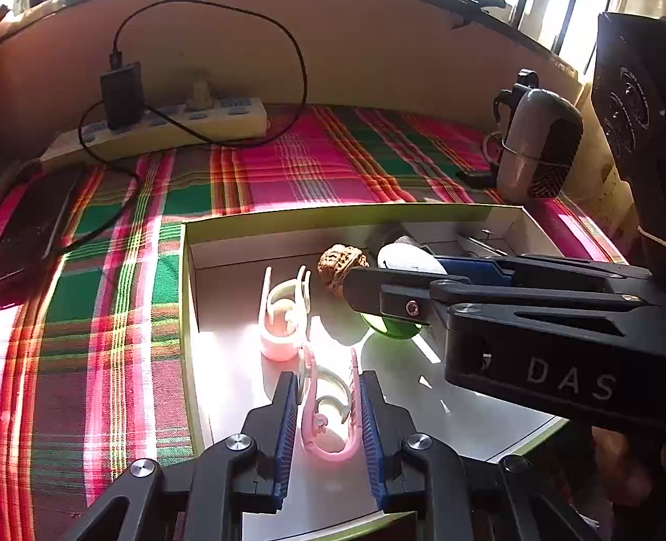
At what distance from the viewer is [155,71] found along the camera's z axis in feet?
0.991

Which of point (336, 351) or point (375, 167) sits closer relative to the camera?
point (336, 351)

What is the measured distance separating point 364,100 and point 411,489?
1.591 ft

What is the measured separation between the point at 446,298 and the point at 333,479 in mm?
85

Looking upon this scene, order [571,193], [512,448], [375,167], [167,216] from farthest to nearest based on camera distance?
1. [571,193]
2. [375,167]
3. [167,216]
4. [512,448]

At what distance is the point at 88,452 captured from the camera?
0.093 m

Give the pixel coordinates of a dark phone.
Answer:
(29,229)

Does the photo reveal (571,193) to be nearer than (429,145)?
No

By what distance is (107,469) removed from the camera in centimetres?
9.1

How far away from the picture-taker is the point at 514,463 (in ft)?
0.200

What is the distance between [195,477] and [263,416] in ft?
0.106

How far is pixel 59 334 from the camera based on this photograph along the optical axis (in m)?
0.127

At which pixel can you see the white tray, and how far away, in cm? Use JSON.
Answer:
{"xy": [223, 379], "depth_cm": 13.1}

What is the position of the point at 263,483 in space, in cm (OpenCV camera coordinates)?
(-1.7, 5.1, 6.3)

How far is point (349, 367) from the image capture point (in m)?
0.145

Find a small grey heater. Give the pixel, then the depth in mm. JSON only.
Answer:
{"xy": [538, 146], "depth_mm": 245}

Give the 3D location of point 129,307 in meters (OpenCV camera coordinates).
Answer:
(-0.111, 0.018, 0.148)

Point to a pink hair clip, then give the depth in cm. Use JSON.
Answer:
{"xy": [329, 415], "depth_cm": 12.1}

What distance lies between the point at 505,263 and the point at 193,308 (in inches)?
5.81

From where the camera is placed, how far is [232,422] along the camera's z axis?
11.8cm

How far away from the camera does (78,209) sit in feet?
0.655
